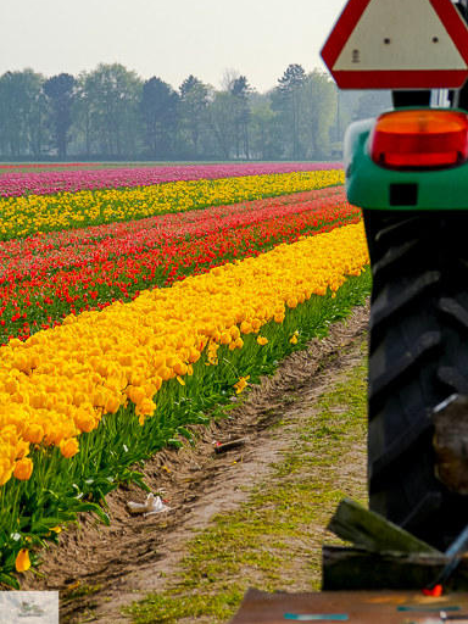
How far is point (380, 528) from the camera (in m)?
8.26
